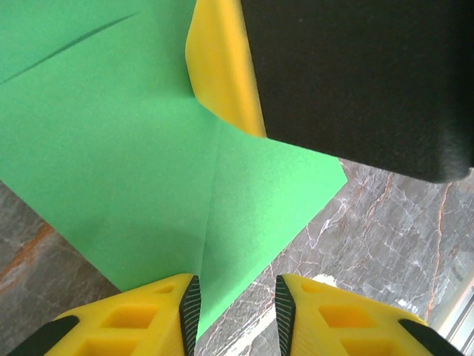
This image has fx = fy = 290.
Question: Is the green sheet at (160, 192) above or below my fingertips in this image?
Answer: Above

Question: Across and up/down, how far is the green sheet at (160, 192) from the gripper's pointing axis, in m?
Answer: Left 0.024 m and up 0.030 m

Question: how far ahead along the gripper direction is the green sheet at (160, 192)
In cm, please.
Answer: Approx. 0.9 cm

